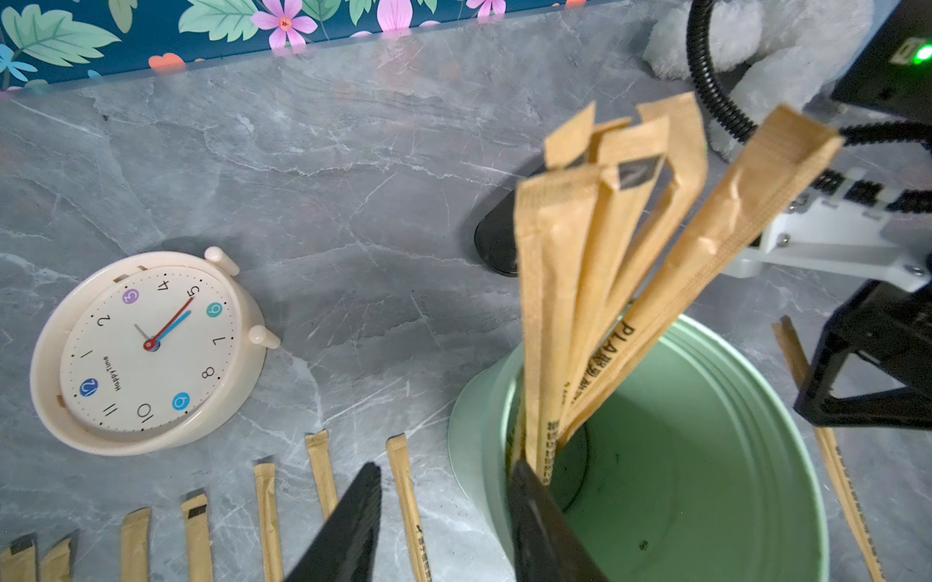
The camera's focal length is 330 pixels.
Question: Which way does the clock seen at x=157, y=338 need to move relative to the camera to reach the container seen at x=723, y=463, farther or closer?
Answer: closer

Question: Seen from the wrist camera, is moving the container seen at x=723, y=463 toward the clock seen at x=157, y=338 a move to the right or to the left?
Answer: left

